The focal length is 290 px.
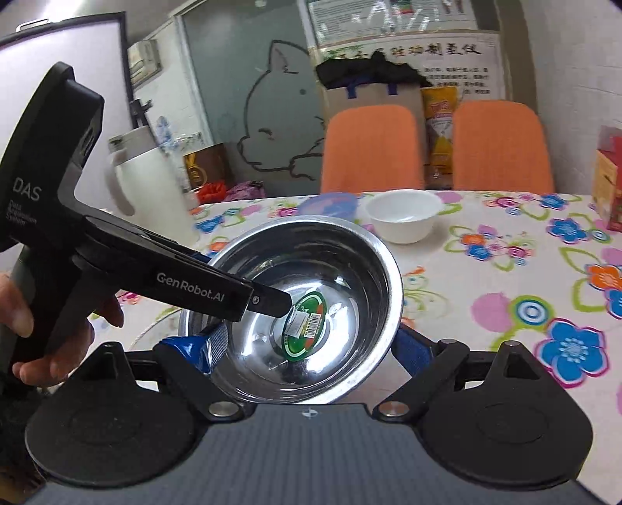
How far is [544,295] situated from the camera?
0.242m

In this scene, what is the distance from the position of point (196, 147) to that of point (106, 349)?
2.079m

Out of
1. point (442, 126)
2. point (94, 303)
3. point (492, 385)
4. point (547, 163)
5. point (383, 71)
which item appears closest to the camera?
point (492, 385)

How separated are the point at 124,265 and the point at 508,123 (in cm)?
105.6

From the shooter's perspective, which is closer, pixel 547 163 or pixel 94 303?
pixel 94 303

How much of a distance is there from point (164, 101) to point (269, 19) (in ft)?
3.333

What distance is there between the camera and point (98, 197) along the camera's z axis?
0.586 m

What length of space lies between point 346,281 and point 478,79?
54.45 inches

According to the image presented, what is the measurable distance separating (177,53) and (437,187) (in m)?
1.819

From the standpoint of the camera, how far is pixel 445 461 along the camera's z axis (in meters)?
0.038

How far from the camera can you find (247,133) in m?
1.651

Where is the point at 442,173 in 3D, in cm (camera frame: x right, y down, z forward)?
(56.1, -34.4, 112.5)

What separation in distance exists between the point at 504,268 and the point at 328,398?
11.78 inches

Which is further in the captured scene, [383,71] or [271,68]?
[271,68]

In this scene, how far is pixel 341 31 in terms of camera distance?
3.618 feet

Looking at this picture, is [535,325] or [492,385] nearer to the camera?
[492,385]

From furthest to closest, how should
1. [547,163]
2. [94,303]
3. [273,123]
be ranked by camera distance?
[273,123] > [547,163] > [94,303]

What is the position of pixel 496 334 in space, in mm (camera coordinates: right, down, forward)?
(175, 76, 227)

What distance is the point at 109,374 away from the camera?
0.068m

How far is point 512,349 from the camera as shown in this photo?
0.076 metres

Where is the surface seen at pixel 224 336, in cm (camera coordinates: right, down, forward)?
(-4.2, 4.0, 13.4)

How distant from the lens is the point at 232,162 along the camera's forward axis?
5.914 ft

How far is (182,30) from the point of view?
1.344 metres
